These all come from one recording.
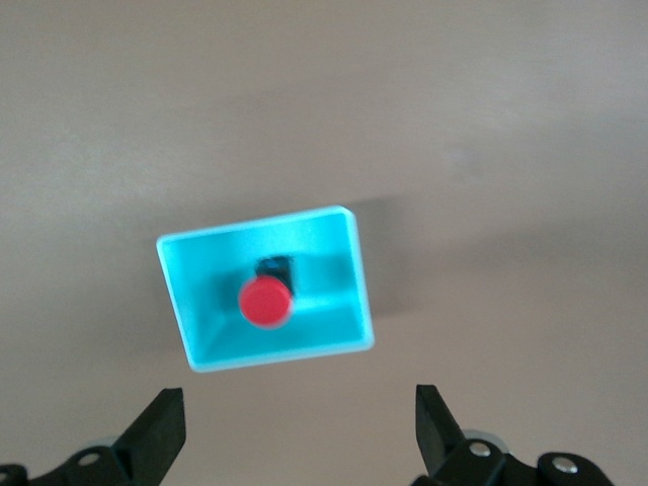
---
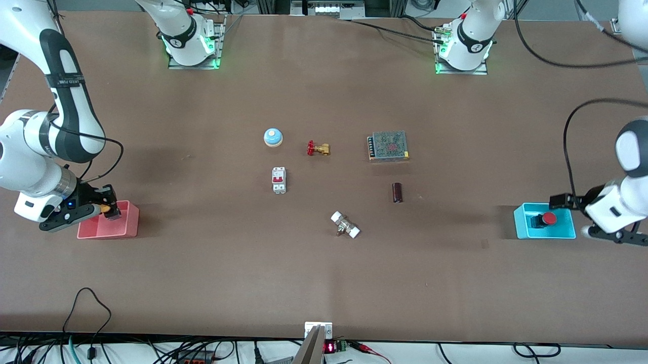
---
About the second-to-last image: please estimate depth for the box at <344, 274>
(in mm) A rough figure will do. That's 361 mm.
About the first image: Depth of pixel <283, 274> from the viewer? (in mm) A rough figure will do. That's 314 mm.
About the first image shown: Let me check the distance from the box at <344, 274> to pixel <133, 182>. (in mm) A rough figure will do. 205 mm or so.
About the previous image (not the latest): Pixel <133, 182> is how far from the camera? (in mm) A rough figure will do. 348 mm from the camera.
